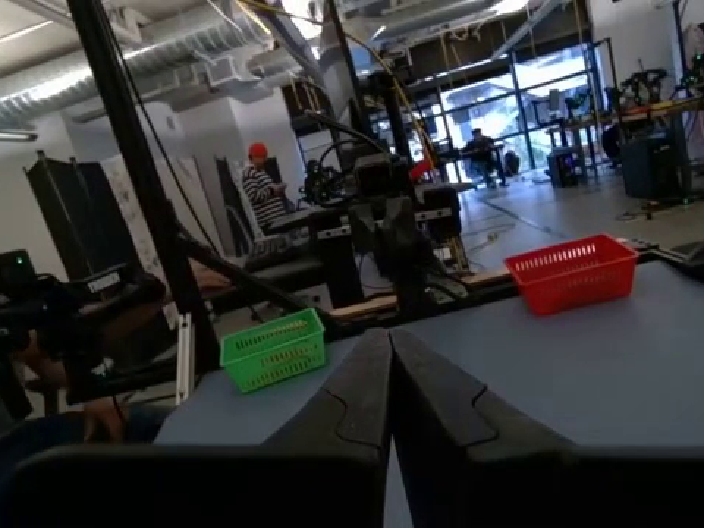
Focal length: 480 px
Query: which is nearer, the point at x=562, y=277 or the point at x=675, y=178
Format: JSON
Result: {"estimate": "point at x=562, y=277"}
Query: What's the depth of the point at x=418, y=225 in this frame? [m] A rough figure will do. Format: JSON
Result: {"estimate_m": 0.63}
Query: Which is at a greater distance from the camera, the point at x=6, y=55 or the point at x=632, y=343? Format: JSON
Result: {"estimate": "point at x=6, y=55"}
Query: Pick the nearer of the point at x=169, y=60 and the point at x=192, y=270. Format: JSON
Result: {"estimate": "point at x=192, y=270"}
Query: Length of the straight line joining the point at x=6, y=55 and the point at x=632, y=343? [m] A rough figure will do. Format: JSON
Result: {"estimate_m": 4.49}
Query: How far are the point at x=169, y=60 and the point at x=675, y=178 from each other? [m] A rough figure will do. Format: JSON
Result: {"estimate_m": 4.37}
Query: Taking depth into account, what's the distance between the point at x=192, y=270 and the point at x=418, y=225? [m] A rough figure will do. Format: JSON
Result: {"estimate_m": 0.43}
